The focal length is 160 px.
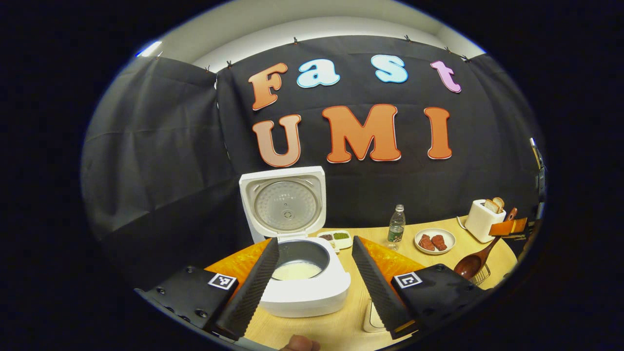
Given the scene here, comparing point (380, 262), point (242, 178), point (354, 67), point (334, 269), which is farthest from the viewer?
point (354, 67)

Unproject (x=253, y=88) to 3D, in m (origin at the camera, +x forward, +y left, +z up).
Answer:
(0.837, 0.401, 0.688)

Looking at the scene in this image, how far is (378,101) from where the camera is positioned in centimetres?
62.2

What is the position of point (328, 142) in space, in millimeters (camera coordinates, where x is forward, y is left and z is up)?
(768, -81, 203)

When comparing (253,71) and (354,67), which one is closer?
(354,67)

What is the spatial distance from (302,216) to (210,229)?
2.071ft

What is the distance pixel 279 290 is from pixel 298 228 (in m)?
0.287

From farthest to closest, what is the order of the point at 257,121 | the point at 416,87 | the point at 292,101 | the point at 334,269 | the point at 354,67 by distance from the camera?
1. the point at 257,121
2. the point at 292,101
3. the point at 354,67
4. the point at 416,87
5. the point at 334,269

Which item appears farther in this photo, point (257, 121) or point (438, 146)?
point (257, 121)

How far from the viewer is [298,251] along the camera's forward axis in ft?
1.629

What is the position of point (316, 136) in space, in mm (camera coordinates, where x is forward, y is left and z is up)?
(784, -17, 243)

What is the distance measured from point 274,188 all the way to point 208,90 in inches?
43.51

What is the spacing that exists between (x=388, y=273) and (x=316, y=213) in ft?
1.420

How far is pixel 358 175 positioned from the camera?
2.502 ft

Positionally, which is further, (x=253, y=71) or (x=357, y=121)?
(x=253, y=71)

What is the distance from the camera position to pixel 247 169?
1.035 m

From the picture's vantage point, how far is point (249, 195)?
0.442 m

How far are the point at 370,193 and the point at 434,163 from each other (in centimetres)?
38.3

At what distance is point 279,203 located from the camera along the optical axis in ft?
1.544

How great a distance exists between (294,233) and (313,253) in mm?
106

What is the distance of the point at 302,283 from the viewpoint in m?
0.264

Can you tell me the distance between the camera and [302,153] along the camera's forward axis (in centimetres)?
84.1

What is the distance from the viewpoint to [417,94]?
540mm
